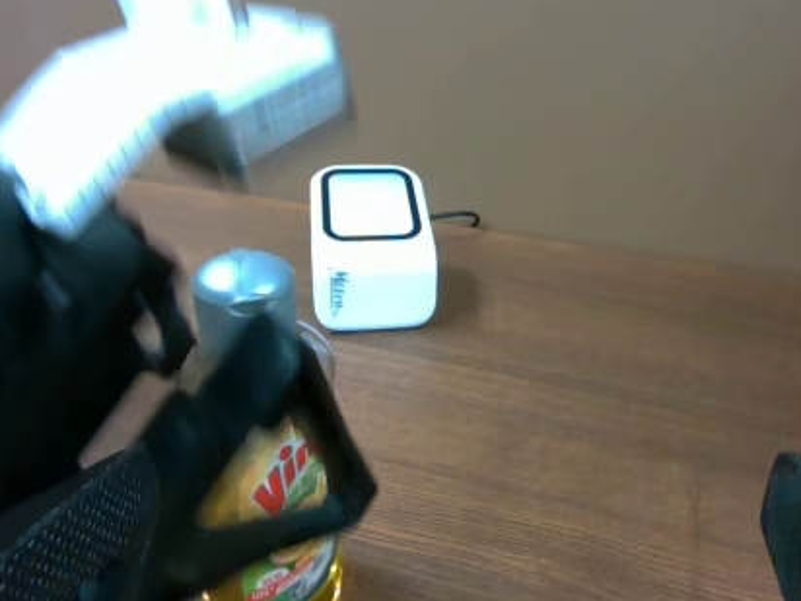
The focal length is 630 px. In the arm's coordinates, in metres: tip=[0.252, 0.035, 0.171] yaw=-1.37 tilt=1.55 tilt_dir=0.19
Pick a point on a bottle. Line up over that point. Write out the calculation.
Bottle: pixel (275, 477)
Where the gripper would land: below the image
Gap right in the image ≈ -0.054 m
Gap up in the image ≈ 0.080 m
Image right, in the arm's axes = (cos(yaw), sin(yaw)) = (cos(-1.37), sin(-1.37)) = (0.199, -0.980)
Image up, in the arm's axes = (-sin(yaw), cos(yaw)) = (0.980, 0.199)
Move = gap right · image right + gap up · image up = -0.054 · (0.199, -0.980) + 0.080 · (0.980, 0.199) = (0.068, 0.069) m
New position = tip + move = (0.252, 0.035) + (0.068, 0.069) = (0.320, 0.104) m
Length of the move = √(0.068² + 0.069²) = 0.097 m
Lined up to begin with (within 0.02 m)? 0.097 ≥ 0.02, so no
